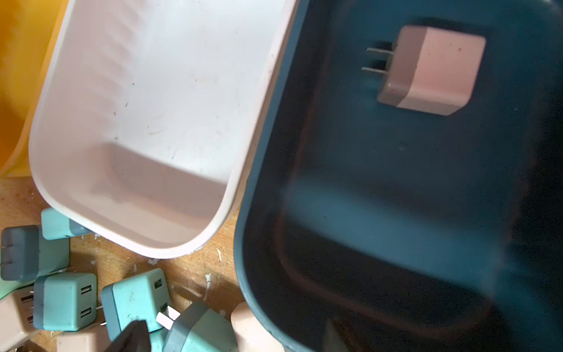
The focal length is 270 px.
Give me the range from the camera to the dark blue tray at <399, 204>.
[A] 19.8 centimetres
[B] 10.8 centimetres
[A]
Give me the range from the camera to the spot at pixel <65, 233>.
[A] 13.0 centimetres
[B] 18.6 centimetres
[B]
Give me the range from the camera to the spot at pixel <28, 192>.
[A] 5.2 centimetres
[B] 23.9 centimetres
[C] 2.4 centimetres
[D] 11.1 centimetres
[B]
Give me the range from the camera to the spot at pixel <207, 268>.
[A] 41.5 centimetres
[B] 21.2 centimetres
[B]
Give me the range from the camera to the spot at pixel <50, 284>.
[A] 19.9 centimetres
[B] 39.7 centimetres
[A]
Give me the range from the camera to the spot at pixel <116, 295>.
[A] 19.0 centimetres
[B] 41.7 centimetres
[A]
